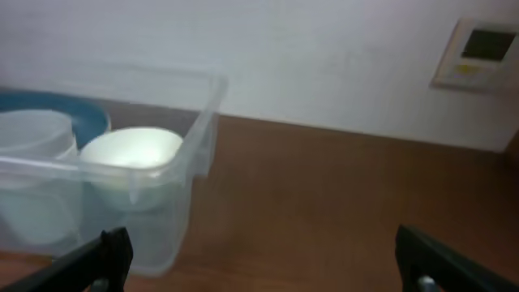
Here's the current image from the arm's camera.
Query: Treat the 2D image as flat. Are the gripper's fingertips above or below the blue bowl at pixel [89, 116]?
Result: below
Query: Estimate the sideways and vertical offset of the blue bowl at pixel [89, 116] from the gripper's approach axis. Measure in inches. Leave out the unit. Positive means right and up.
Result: -10.7, -2.4
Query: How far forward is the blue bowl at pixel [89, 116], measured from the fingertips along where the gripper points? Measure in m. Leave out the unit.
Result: 0.326
